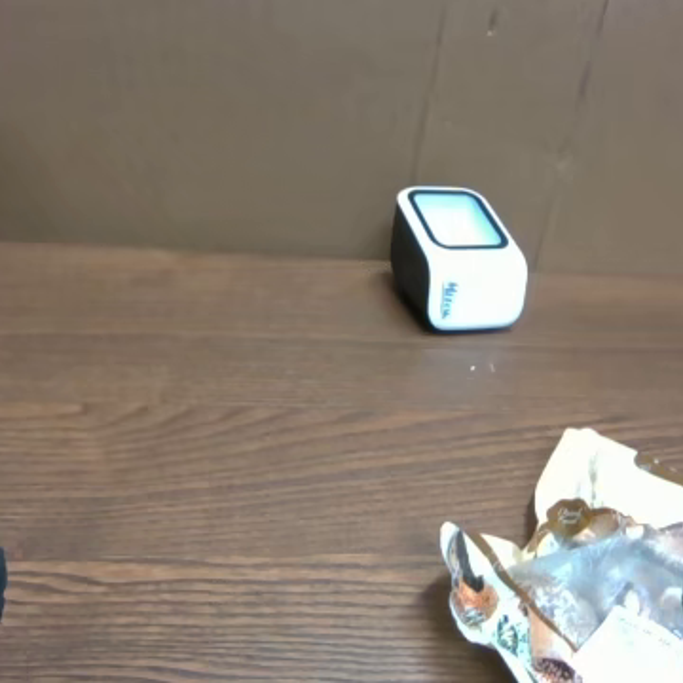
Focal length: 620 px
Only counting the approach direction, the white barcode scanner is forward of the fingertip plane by 40.3cm.
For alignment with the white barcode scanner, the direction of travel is right.
